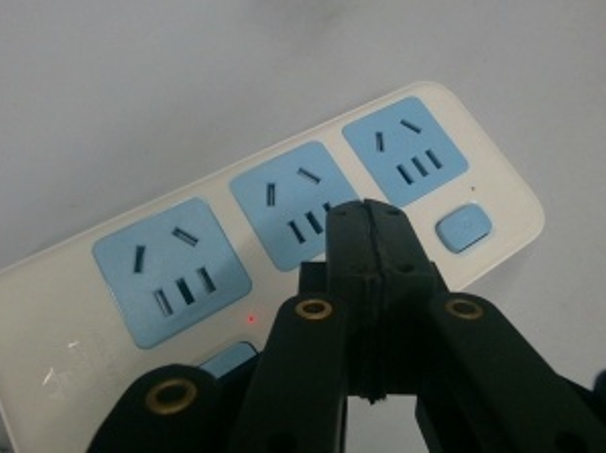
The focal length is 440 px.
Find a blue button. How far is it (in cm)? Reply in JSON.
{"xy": [462, 226], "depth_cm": 14.4}
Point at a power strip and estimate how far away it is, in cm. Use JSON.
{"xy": [163, 285], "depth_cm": 12.2}
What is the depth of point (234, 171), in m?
0.14
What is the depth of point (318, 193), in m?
0.14
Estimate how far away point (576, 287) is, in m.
0.18
